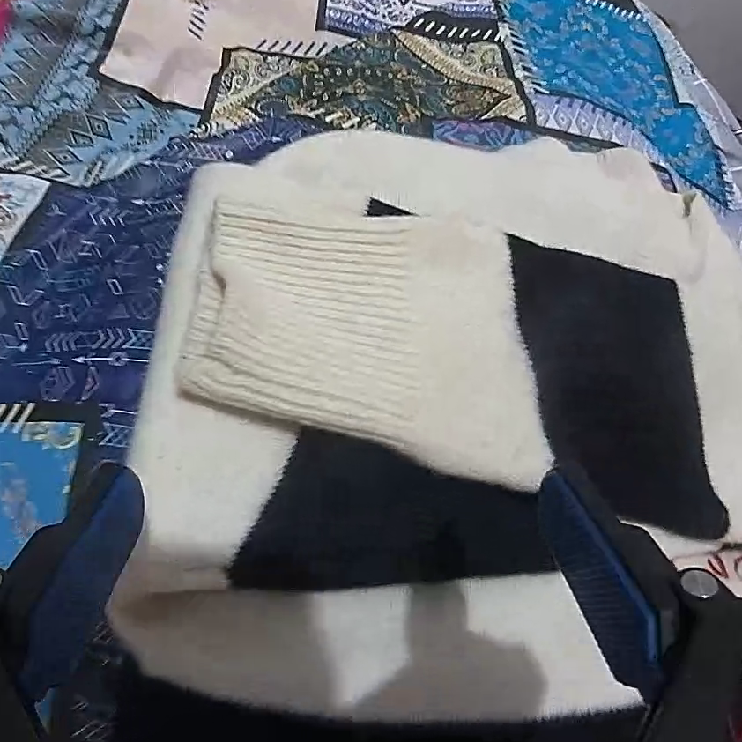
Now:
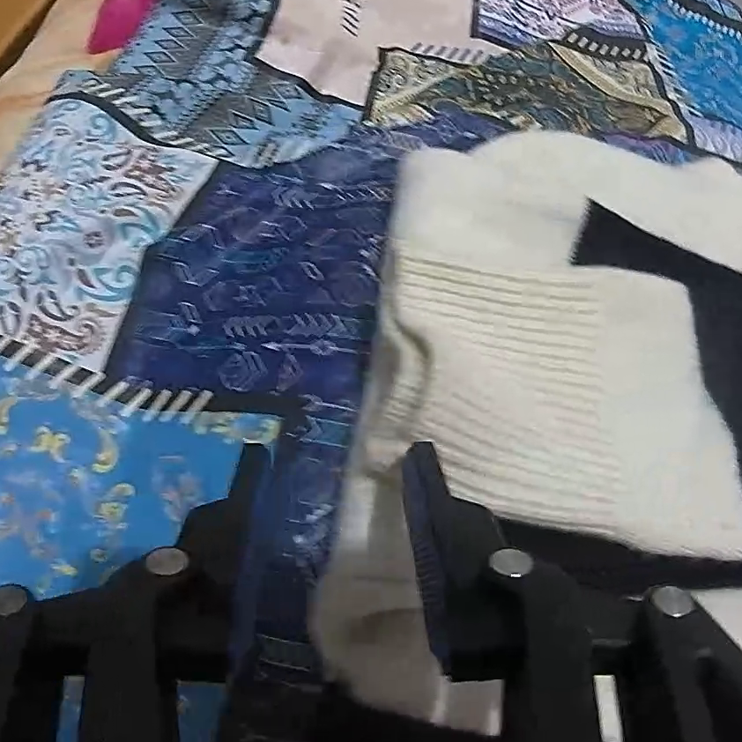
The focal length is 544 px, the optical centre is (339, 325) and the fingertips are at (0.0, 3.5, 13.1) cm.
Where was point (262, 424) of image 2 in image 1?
[69, 431]
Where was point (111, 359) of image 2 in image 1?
out of view
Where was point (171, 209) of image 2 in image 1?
[5, 236]
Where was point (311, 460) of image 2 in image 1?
[106, 460]
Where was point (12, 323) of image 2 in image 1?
out of view
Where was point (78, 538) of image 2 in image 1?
out of view
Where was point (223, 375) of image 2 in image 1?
[43, 388]
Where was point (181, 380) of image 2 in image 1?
[13, 394]
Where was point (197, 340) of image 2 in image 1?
[26, 357]
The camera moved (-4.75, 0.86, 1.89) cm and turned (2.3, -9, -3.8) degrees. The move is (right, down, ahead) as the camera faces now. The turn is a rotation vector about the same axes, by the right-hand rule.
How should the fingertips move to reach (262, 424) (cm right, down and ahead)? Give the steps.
Match in image 1: (69, 431)
Lens distortion: too large to triangulate
Depth by eye ≈ 17.2 cm
Right of the camera = (x − centre x) × depth ÷ focal length = (262 − 339) × 17.2 ÷ 544 = -2.4 cm
Down from the camera = (y − centre y) × depth ÷ focal length = (424 − 325) × 17.2 ÷ 544 = 3.1 cm
From the fingertips = (right, down, depth) − fingertips = (-2.4, 3.1, 17.2) − (0.0, 3.5, 13.1) = (-2.4, -0.4, 4.1) cm
Between the fingers? no
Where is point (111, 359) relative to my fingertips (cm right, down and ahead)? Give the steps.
Match in image 1: out of view, so can't triangulate
Depth by eye ≈ 20.0 cm
Right of the camera ≈ -8.9 cm
Down from the camera ≈ 1.3 cm
From the fingertips = (right, down, depth) − fingertips = (-8.9, 1.3, 20.0) − (0.0, 3.5, 13.1) = (-8.9, -2.2, 6.9) cm
Between the fingers? no
